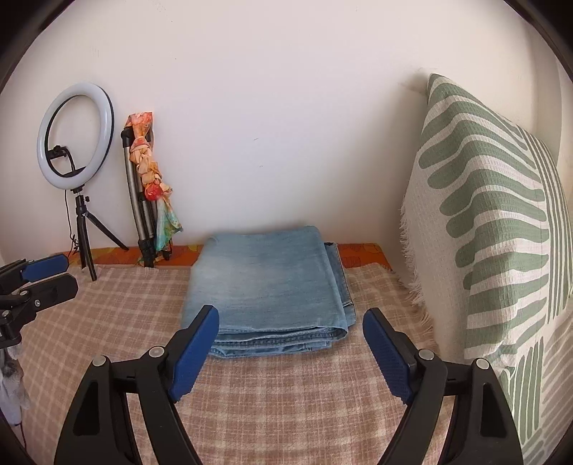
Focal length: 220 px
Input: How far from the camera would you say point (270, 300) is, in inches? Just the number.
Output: 12.6
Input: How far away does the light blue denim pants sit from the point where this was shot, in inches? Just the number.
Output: 13.5
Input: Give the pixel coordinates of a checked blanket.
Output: (286, 400)
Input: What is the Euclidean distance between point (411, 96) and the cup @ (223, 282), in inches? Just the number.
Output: No cup in this image.
